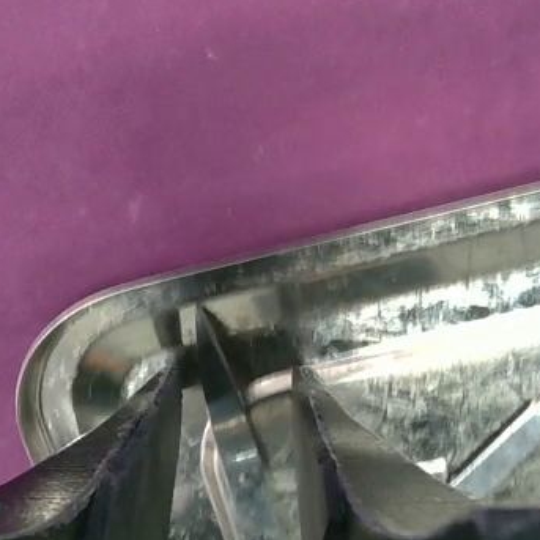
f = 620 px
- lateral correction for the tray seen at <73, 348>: left: 4 cm
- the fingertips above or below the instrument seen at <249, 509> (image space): above
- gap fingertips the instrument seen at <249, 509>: 4 cm
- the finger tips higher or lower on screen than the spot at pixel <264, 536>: higher
